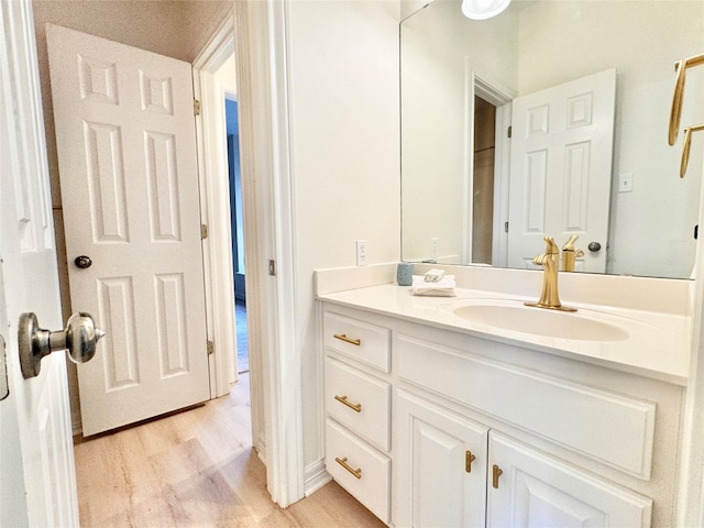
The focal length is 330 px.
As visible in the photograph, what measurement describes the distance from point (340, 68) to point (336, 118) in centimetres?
20

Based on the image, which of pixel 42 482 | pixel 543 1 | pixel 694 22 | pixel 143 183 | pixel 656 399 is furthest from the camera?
pixel 143 183

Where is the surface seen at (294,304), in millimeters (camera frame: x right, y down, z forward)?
(-216, 150, 1220)

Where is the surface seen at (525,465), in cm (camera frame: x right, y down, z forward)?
(39, 45, 73)

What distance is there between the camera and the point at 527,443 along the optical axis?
0.73 m

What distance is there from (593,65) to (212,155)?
189 cm

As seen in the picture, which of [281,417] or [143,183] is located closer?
[281,417]

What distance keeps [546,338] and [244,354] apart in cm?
266

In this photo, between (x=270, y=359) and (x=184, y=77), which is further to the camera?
(x=184, y=77)

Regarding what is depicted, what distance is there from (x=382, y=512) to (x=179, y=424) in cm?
129

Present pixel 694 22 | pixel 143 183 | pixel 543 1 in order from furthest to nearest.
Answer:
pixel 143 183 > pixel 543 1 > pixel 694 22

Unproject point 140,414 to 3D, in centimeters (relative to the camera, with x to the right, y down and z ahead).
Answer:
(-116, 83, 179)

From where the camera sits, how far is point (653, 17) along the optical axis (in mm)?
1011

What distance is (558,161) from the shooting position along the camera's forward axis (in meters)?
1.23

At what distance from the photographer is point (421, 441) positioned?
944mm

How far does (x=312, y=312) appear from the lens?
1288 mm

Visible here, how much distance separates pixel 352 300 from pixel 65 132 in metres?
1.59

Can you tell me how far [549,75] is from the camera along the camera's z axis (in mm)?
1233

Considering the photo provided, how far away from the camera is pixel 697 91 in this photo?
0.93 meters

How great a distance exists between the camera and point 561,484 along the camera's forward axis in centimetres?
68

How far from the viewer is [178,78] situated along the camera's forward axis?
1.82 m

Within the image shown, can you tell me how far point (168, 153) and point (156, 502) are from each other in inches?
65.5

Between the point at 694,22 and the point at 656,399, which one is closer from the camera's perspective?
the point at 656,399
